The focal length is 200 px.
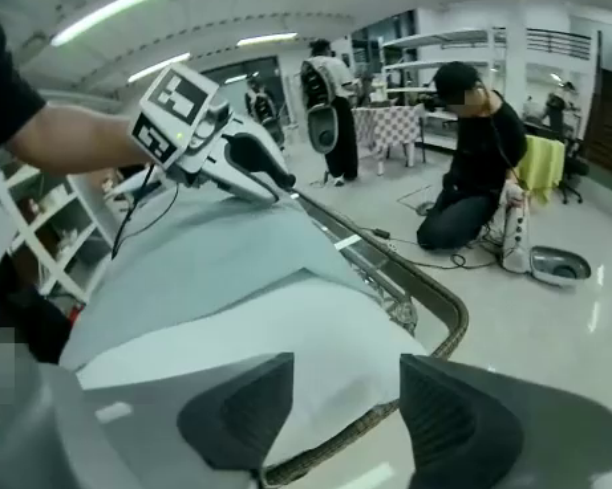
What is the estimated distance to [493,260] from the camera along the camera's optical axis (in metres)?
0.929

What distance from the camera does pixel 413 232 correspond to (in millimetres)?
1335

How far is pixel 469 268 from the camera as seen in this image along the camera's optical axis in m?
0.951

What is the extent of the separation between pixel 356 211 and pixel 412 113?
1474 millimetres

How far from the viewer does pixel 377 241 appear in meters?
0.352

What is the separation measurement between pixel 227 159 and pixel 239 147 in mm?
38

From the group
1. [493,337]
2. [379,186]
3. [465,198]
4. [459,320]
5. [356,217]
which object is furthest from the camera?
[379,186]

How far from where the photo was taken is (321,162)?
3.179m

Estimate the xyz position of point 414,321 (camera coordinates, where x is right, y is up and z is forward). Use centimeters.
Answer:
(13.8, -10.0, 22.1)

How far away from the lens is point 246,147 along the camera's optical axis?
25.3 centimetres

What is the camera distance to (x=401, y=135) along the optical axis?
2.032 metres

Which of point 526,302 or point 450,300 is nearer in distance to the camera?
point 450,300

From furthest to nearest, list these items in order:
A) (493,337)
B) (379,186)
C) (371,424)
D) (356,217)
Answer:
(379,186) > (356,217) > (493,337) > (371,424)

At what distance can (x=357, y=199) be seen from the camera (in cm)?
192.1

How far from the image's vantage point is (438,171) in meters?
2.082

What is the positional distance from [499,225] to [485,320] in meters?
0.954

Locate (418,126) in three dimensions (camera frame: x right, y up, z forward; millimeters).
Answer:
(1309, 1482, 2006)

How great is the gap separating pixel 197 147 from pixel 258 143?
77 millimetres

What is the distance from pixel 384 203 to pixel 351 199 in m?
0.348

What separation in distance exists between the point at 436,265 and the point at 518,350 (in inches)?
25.94

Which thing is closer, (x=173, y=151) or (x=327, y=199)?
(x=173, y=151)

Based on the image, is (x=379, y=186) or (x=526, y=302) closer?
(x=526, y=302)

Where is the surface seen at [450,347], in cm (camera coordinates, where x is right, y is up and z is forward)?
(16.3, -12.0, 17.4)
